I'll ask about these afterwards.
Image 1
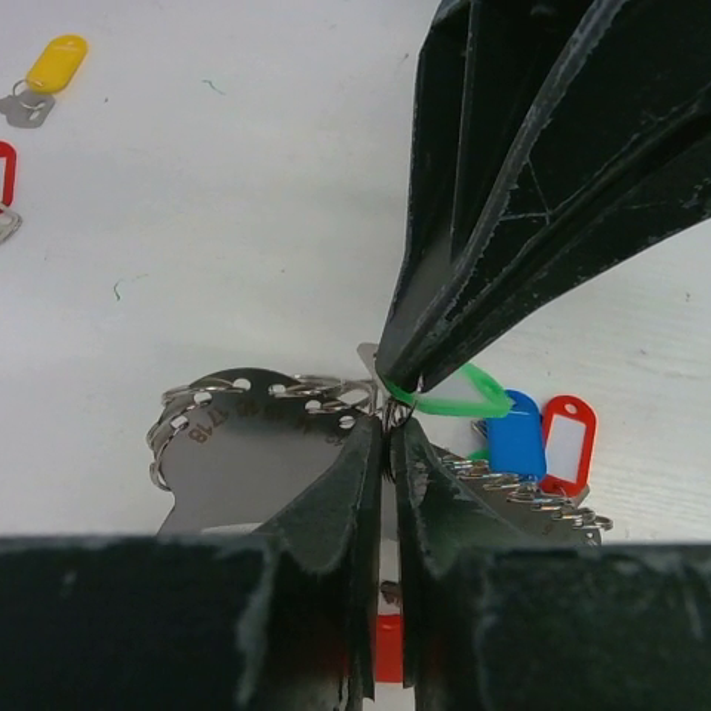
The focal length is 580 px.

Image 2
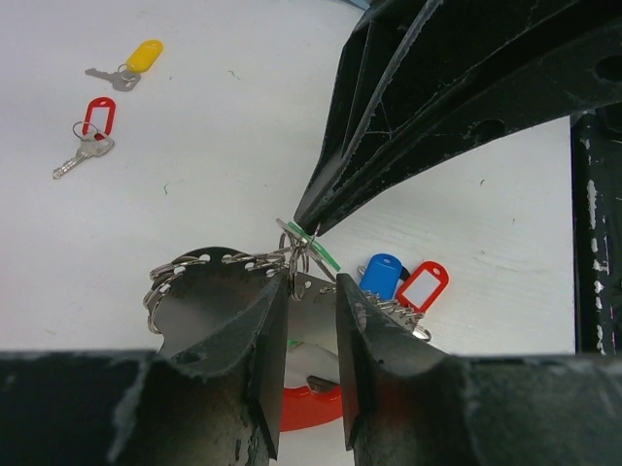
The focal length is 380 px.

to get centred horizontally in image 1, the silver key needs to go right.
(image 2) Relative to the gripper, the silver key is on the left.
